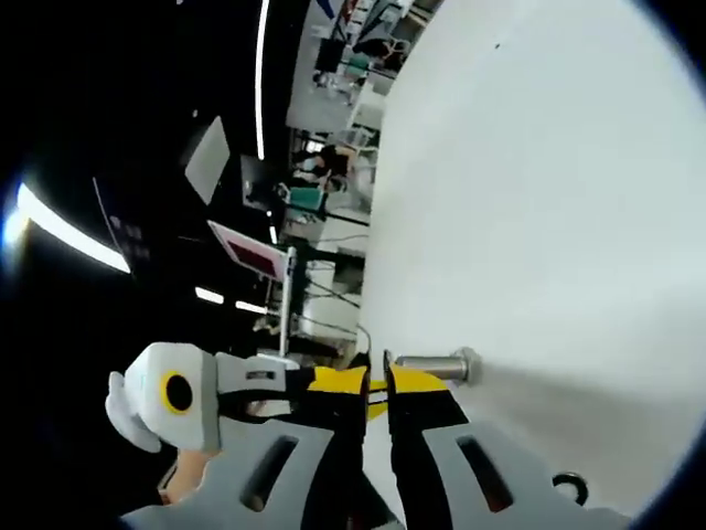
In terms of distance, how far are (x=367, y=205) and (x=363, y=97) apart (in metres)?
1.858

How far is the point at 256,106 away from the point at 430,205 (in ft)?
16.164

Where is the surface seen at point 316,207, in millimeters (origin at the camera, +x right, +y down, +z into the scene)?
(-423, -448, 1753)

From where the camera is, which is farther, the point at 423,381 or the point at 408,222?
the point at 408,222

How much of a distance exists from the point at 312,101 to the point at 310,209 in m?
4.440

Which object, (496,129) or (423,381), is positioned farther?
(496,129)

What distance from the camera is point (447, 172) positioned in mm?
266

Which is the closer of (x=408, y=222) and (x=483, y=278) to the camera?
(x=483, y=278)

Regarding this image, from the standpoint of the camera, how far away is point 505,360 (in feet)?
0.444

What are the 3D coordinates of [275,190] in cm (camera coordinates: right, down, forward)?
(-77.3, -60.2, 172.3)

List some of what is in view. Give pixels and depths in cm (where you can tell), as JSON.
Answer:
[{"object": "white table", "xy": [552, 221], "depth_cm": 11.9}, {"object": "dark ring", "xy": [568, 486]}, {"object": "threaded stud", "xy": [432, 366], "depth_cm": 15.0}]

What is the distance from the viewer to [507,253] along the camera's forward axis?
6.20 inches

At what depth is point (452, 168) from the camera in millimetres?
255

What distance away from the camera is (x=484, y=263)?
182 mm

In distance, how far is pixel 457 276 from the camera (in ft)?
0.712

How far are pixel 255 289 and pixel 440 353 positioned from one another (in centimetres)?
530.1

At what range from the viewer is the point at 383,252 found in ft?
1.466

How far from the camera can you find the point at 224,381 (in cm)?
13.3
